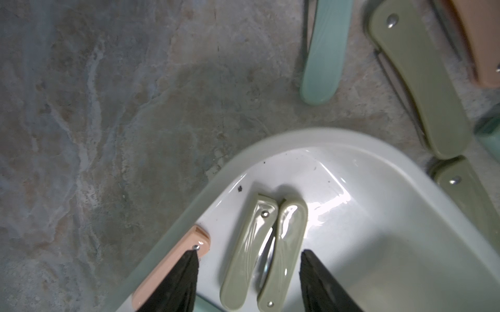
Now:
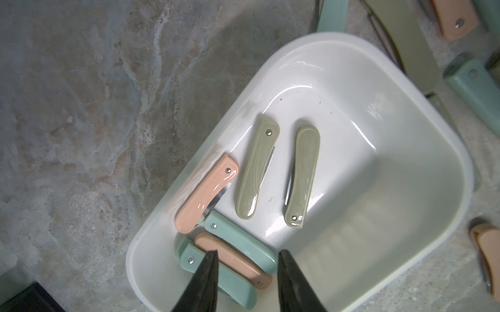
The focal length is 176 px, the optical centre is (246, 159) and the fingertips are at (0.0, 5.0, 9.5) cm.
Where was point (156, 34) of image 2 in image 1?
[90, 74]
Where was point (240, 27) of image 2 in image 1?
[201, 66]
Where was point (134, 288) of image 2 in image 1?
out of view
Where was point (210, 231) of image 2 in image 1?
out of view
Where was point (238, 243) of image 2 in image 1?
out of view
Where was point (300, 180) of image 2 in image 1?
[281, 262]
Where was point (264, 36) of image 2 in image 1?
[234, 78]
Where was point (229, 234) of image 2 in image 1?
out of view
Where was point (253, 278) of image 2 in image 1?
out of view
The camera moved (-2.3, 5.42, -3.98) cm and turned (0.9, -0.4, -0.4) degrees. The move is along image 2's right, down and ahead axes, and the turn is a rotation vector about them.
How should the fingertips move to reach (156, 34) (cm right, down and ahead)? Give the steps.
Same point in image 1: (90, 74)
Lens distortion: small
Corrected for the turn = (90, 74) rotated by (-0.9, 0.4, 0.4) degrees = (94, 77)
Parallax in x = 94 - 156 = -62 px
Pixels from centre = 94 - 246 = -152 px
Depth = (focal length * move right - pixels from centre * move ahead) / parallax = (176 * (-2.3) - (-152) * (-3.98)) / (-62) = (-404.8 - 604.96) / (-62) = -1009.76 / (-62) = 16.3 cm
Right of the camera: about -8.4 cm
Down from the camera: about -10.9 cm
Offset = (right, down, depth) - fingertips = (-8.4, -10.9, 16.3) - (0.0, 5.0, 9.5) = (-8.4, -15.9, 6.8) cm
Between the fingers? no
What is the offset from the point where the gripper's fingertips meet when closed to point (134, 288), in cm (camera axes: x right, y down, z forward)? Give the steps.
Same point in image 1: out of view, so can't triangulate
Depth: about 14.1 cm
Right of the camera: about -9.0 cm
Down from the camera: about 9.8 cm
Offset = (right, down, depth) - fingertips = (-9.0, 9.8, 14.1) - (0.0, 5.0, 9.5) = (-9.0, 4.8, 4.6) cm
Between the fingers? no
